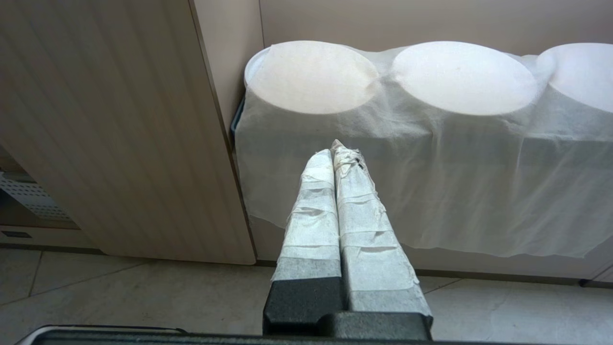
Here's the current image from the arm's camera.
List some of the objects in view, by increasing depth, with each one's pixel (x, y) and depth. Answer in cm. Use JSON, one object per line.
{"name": "wooden cabinet door", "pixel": [109, 106], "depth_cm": 44.0}
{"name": "white round container", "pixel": [583, 74], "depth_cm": 50.9}
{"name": "white round container", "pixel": [454, 77], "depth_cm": 51.5}
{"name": "white round container", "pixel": [301, 77], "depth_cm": 52.9}
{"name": "white plastic basket", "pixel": [31, 195], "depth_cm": 74.1}

